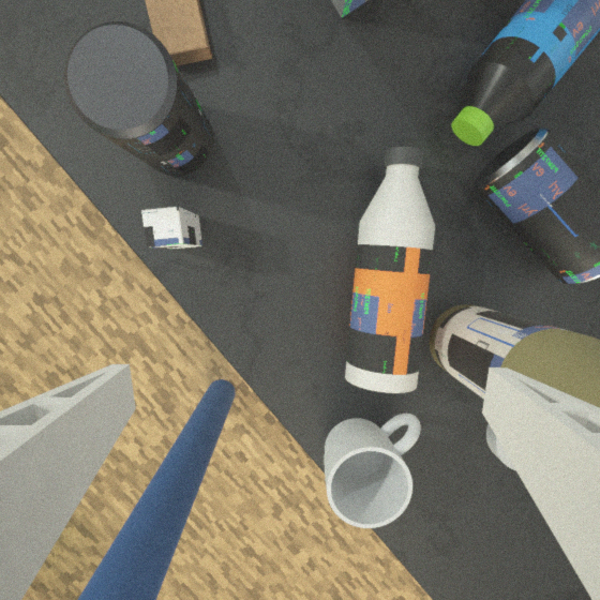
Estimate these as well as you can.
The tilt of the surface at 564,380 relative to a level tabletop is 63°.
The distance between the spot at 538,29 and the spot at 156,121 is 28.4 centimetres.
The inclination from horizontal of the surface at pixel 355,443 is 89°.
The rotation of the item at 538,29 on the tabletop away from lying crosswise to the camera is 51°.
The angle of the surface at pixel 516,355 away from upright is 0°.
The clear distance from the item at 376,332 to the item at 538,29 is 3.6 centimetres.
